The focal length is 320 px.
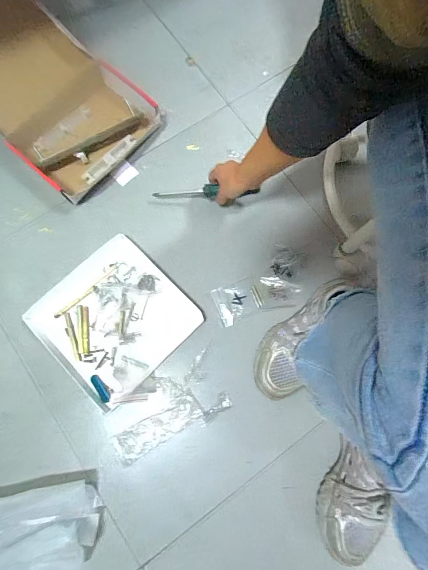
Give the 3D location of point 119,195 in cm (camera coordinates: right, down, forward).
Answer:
(-18.2, -17.4, 61.2)

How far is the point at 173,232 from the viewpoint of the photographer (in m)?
0.60

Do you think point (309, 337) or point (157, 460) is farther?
point (157, 460)

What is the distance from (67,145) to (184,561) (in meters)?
0.77

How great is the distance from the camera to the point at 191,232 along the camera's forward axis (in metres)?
0.61

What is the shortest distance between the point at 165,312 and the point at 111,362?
12.4 centimetres

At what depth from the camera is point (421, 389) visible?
0.17m

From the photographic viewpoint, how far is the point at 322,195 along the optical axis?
622 mm

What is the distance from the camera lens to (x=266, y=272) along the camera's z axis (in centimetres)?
57.5

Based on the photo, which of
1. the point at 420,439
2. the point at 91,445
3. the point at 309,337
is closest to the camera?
the point at 420,439

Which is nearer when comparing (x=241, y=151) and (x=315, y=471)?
(x=315, y=471)

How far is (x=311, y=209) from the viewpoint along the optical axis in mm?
611

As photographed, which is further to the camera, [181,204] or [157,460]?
[181,204]

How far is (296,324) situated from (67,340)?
0.39m

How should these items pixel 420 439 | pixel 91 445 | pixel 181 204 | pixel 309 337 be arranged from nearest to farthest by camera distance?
pixel 420 439
pixel 309 337
pixel 91 445
pixel 181 204

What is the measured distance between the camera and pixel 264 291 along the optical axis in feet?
1.88

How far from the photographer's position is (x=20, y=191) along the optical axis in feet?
2.01

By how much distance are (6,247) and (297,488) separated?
2.168ft

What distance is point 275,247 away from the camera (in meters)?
0.59

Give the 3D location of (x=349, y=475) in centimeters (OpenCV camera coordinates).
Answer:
(19.9, 28.2, 46.8)

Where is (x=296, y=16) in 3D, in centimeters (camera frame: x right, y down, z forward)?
(18.1, -59.1, 70.0)

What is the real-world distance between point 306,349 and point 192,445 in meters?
0.25

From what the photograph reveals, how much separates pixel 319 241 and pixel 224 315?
0.728ft
